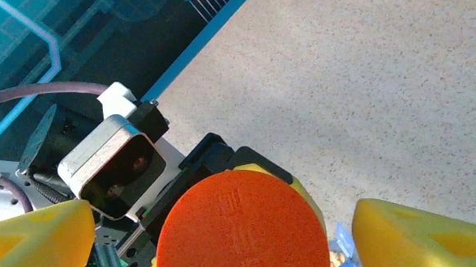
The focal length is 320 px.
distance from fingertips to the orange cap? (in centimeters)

1.0 cm

